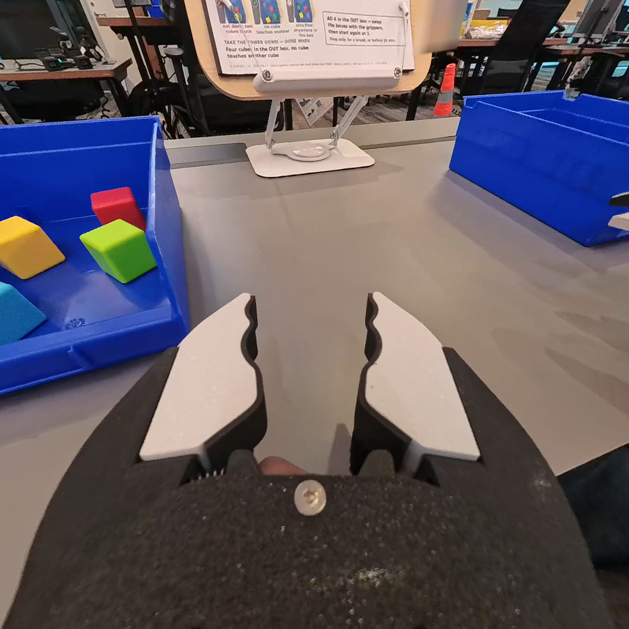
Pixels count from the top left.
distance camera to the white stand near (x=309, y=156) (inches):
19.3
depth to point (x=39, y=134) (inches):
11.4
distance camera to point (x=76, y=403) (inches):
7.3
point (x=16, y=478) distance from lens (inches):
6.1
